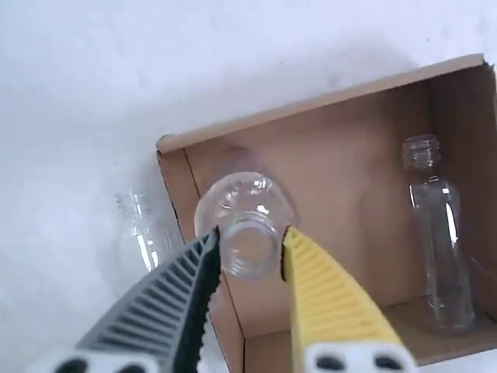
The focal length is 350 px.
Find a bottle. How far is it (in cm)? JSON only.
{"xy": [436, 203], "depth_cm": 20.4}
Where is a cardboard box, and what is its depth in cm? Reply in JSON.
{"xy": [330, 147], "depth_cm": 20.2}
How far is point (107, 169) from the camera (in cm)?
20.3
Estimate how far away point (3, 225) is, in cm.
20.9
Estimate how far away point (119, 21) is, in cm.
18.4
